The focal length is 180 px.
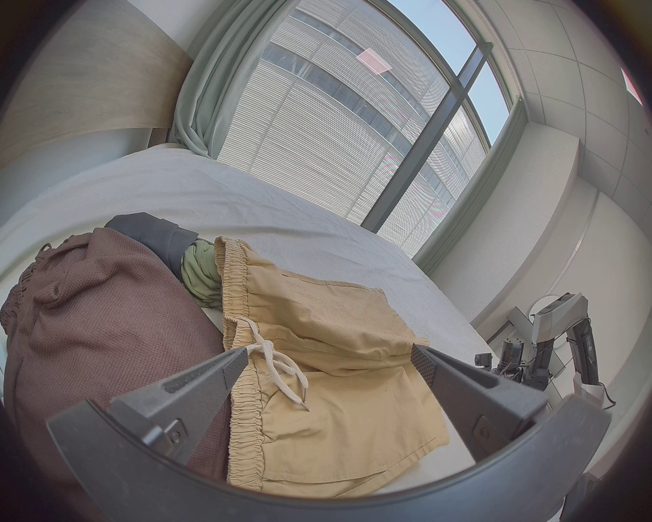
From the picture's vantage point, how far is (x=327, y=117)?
0.960m

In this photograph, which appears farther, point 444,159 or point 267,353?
point 444,159

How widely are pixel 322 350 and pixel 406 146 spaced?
1.663m

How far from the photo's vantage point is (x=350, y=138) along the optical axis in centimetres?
109.6

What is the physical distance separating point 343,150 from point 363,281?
1.045 metres

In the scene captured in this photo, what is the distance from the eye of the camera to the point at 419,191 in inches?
57.15

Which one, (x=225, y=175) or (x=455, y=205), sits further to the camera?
(x=455, y=205)

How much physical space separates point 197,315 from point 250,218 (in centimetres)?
36.3

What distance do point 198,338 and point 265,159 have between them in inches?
45.80

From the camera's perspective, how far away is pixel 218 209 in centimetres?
41.7

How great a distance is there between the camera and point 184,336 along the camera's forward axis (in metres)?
0.137

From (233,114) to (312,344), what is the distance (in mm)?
1162

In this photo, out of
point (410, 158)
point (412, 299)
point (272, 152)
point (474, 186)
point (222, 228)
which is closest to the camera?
point (222, 228)

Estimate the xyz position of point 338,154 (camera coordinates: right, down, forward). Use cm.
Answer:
(9.4, -76.6, 114.5)

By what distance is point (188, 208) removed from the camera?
13.49 inches

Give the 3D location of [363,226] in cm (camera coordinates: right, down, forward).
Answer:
(35.7, -32.3, 158.0)

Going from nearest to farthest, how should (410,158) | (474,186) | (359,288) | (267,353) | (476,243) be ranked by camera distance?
(267,353) < (359,288) < (410,158) < (474,186) < (476,243)

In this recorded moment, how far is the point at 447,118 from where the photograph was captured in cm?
102.9

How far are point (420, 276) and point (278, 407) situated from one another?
3.878 feet

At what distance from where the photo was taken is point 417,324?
0.506 metres

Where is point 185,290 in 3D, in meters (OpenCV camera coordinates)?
(-0.170, 0.035, 0.179)

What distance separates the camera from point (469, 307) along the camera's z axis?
155.3cm
